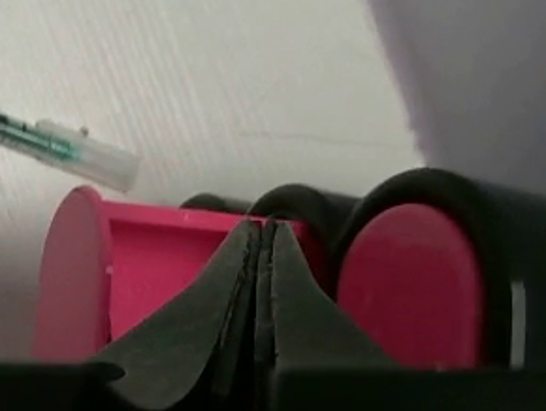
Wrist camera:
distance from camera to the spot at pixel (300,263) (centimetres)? 12.3 cm
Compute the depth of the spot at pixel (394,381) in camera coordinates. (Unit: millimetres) 34 mm
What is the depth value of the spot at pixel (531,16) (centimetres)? 32.6 cm
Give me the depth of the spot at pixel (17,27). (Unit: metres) 0.285 m
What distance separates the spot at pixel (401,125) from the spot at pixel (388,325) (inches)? 9.1 in
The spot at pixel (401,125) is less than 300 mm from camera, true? No
